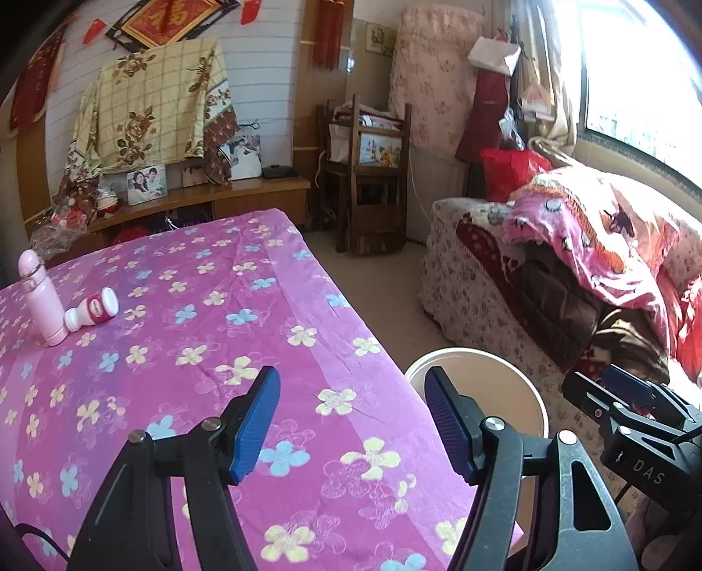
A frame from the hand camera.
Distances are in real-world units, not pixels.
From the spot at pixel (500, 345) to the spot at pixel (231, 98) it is 183.6 centimetres.
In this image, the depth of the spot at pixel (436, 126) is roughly 133.4 centimetres.
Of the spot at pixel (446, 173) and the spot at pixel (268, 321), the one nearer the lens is the spot at pixel (268, 321).
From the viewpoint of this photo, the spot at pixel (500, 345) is 71.0 centimetres away.
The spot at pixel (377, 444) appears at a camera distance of 22.6 centimetres.
